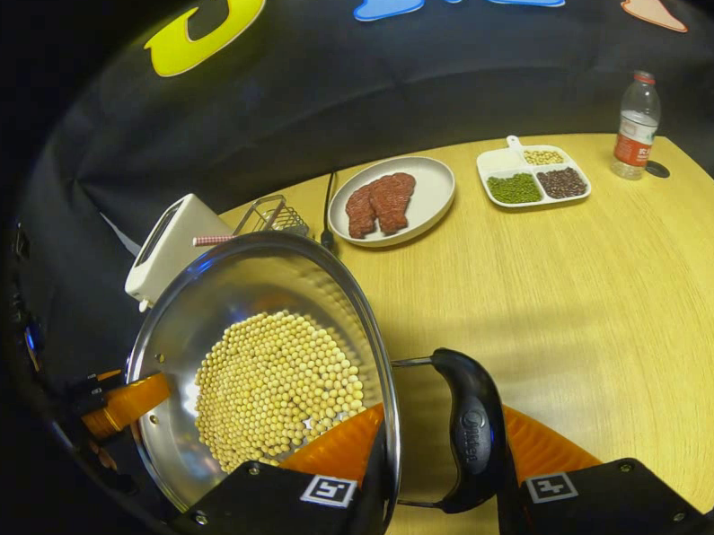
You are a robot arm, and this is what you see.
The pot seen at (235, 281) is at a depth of 233 millimeters.
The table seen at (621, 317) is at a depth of 196 millimeters.
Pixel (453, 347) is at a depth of 271 millimeters.
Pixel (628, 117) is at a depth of 217 millimeters.
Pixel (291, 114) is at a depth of 484 millimeters.
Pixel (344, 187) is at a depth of 494 millimeters.
